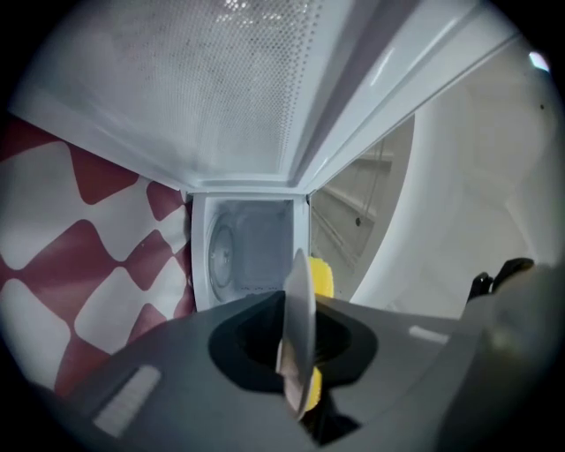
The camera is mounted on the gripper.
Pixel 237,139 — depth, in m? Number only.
0.096

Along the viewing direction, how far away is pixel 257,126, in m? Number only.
0.082

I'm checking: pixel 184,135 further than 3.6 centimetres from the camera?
Yes

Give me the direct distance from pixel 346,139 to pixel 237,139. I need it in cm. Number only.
8.7

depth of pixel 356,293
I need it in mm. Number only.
1704

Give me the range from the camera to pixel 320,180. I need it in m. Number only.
0.177

